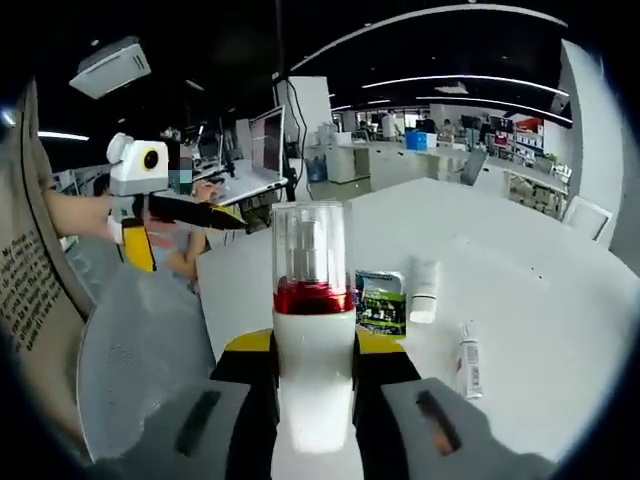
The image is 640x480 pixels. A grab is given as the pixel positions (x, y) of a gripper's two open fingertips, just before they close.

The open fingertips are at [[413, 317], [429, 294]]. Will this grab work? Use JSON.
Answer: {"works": false, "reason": "too_narrow"}

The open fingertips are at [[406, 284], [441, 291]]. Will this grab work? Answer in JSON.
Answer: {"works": true}

